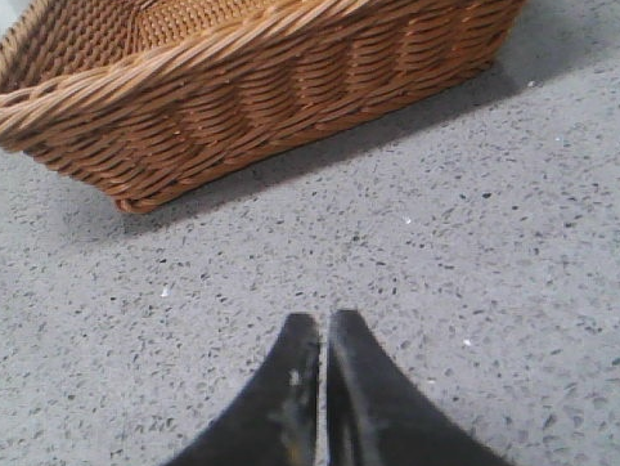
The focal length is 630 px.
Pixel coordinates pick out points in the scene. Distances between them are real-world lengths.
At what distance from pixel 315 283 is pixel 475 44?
12.1 cm

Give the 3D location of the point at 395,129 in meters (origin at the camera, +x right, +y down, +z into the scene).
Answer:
(0.035, -0.042, 0.255)

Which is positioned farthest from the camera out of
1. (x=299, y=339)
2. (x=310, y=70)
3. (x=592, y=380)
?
(x=310, y=70)

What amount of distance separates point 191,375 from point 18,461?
5.2 cm

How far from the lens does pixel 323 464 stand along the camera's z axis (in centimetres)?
10.7

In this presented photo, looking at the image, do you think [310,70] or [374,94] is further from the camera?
[374,94]

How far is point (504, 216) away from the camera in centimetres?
19.6

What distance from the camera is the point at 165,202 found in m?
0.265

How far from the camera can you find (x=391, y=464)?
6.6 centimetres

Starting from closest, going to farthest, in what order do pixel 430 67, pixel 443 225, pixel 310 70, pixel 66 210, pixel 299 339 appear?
pixel 299 339, pixel 443 225, pixel 310 70, pixel 430 67, pixel 66 210

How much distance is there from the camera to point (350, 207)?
0.224 metres

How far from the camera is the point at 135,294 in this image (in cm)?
22.4

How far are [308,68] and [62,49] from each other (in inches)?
6.30

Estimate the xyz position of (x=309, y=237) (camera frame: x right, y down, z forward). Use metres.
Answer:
(0.000, 0.002, 0.219)

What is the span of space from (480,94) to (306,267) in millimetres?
109

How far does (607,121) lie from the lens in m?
0.217

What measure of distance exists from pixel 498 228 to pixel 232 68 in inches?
4.00

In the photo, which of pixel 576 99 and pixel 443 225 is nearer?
pixel 443 225

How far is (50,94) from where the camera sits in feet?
0.672

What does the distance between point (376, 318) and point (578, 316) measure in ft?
0.173

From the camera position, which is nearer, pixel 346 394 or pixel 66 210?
pixel 346 394

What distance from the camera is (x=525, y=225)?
19.1cm

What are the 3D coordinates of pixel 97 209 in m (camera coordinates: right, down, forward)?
(-0.093, -0.011, 0.280)
